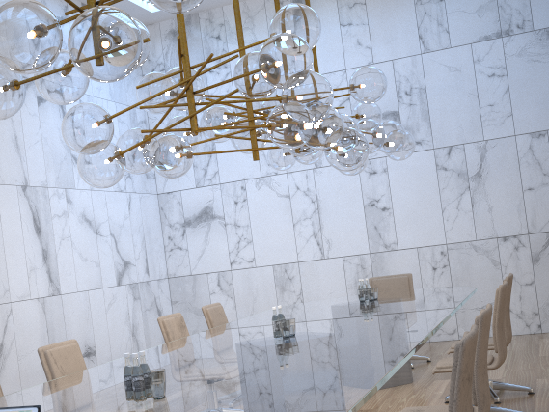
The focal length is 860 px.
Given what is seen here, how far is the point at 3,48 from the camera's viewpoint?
313cm

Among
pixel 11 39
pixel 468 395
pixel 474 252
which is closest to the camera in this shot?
pixel 11 39

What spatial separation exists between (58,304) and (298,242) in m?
3.72

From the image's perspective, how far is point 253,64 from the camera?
507 cm

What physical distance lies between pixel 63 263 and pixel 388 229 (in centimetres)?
437

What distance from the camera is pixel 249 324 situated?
7275 millimetres

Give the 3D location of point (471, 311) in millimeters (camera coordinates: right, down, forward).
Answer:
(2521, 1360, 11243)

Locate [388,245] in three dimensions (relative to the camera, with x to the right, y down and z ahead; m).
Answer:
(1.51, 0.53, 11.57)

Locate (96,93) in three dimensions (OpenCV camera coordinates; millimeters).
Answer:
(-2350, -1489, 11190)

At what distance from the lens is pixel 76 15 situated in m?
3.62

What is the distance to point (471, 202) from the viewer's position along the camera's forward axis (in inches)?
444

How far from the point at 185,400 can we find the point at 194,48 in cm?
942

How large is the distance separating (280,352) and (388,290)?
514 cm

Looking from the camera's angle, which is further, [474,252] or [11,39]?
[474,252]

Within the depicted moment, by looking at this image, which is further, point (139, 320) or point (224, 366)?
point (139, 320)

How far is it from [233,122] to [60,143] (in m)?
4.28

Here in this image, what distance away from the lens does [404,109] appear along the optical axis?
37.9 feet

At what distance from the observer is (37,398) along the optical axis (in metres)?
4.20

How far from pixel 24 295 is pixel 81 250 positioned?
1.39 m

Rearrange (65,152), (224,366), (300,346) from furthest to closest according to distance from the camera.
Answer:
(65,152), (300,346), (224,366)

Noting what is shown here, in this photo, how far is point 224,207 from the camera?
12268mm

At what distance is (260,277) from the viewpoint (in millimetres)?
12089

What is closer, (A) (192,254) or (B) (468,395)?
(B) (468,395)
